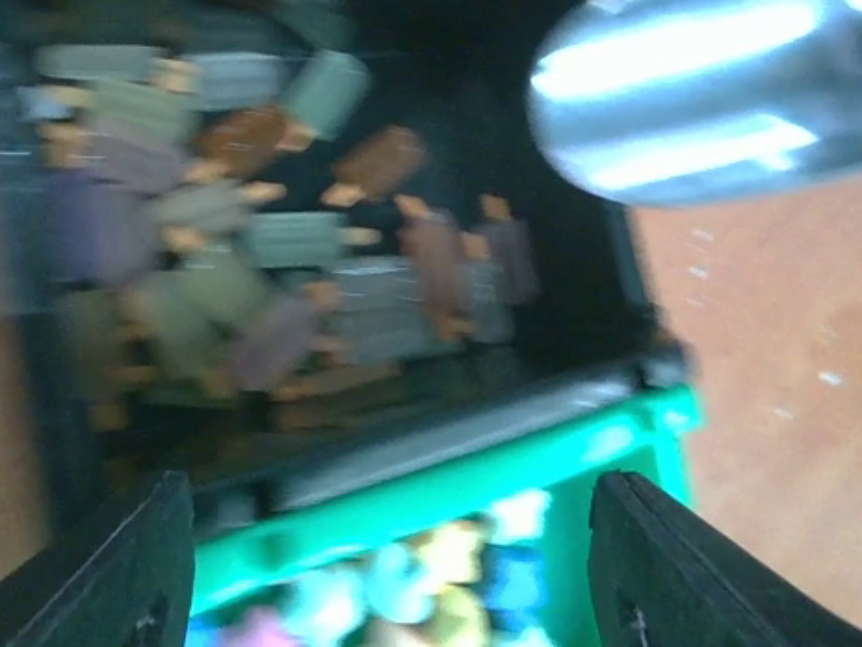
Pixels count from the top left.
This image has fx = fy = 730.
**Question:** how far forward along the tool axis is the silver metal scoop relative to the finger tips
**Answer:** 9.9 centimetres.

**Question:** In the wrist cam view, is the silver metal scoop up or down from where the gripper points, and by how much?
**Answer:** Up 4.3 centimetres.

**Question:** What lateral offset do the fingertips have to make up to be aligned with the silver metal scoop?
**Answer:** Right 9.3 centimetres.

